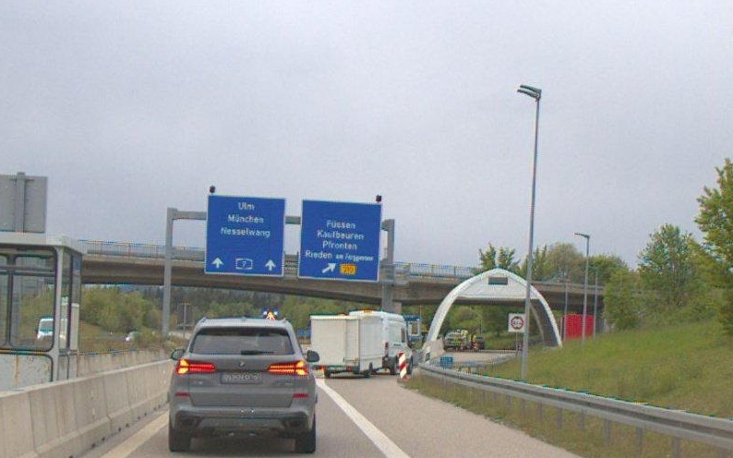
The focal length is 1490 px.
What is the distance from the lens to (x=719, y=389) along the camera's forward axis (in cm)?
3261

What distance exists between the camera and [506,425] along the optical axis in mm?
27226

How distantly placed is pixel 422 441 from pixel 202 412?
16.1 ft

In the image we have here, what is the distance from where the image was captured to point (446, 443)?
22.2 m

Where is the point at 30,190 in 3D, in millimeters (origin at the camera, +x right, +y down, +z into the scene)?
(-9546, -1044, 42238)

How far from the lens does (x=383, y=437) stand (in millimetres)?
23621

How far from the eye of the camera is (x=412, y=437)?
2360cm

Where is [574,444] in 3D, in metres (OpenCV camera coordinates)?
(3.14, 3.10, 22.42)

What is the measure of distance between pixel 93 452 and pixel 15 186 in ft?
79.3

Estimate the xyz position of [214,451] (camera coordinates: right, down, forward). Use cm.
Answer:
(-203, 284, 1971)

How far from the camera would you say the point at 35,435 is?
620 inches

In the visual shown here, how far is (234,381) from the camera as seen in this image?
18.7 meters

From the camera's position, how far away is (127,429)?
2429 cm

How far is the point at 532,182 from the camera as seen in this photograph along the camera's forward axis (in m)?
55.3
